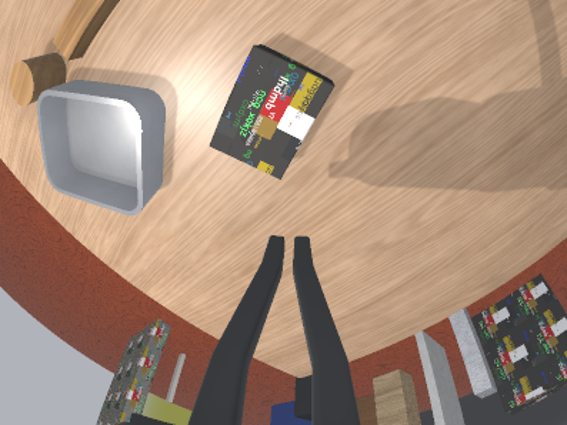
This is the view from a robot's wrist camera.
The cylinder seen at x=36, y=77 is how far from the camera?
approximately 0.148 m
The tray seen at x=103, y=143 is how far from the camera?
approximately 0.216 m
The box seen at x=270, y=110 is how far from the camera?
approximately 0.164 m
